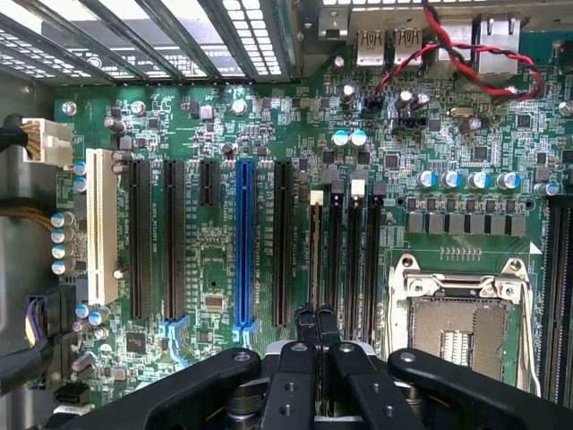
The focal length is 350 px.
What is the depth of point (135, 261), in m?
0.195
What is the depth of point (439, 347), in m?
0.189
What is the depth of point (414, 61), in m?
0.169
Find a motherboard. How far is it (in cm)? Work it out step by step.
Position in the image: (221, 208)
Edges: (54, 230), (549, 212)
Size in the image = √((549 - 54)² + (230 - 212)²) = 495 px
Physical size ≈ 27.0 cm
Distance = focal length × physical size / size in the image = 350 × 27.0 / 495 = 19.1 cm
